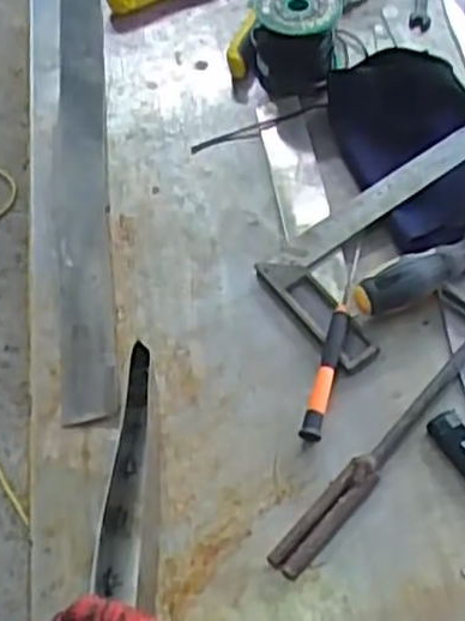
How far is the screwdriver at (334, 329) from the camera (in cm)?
60.4
